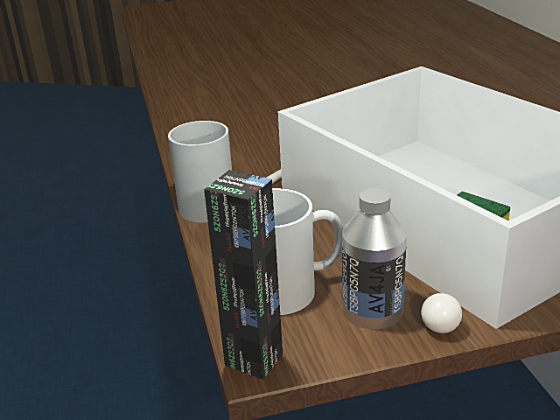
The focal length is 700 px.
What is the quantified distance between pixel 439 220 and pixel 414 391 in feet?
3.837

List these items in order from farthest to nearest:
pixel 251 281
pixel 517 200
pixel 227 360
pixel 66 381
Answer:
pixel 66 381 > pixel 517 200 > pixel 227 360 > pixel 251 281

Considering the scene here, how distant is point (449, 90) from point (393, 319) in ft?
1.384

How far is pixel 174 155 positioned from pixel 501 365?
1.301m

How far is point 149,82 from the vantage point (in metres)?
1.421

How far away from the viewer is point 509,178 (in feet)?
3.205

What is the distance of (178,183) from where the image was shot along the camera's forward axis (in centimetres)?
91.7

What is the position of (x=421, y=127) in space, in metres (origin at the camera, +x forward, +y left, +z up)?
(1.090, -0.217, 0.127)

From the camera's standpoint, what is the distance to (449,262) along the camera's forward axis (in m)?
0.749

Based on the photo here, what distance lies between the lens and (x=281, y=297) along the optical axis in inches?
29.35

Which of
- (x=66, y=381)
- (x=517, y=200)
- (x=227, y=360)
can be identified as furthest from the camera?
(x=66, y=381)

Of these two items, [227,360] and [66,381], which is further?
[66,381]

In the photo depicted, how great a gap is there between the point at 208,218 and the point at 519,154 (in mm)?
518

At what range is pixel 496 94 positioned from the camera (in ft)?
3.114

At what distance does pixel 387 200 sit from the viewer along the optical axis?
67.7cm

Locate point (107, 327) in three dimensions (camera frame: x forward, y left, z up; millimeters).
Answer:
(2079, 515, -350)

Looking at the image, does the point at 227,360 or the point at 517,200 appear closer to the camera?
the point at 227,360

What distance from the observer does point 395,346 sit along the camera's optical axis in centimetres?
70.7

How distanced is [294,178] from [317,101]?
0.360 ft

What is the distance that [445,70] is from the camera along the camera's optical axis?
1387mm

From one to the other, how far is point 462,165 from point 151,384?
3.806 feet

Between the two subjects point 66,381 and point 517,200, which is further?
point 66,381

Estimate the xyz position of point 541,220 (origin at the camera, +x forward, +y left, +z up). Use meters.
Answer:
(0.689, -0.252, -0.011)
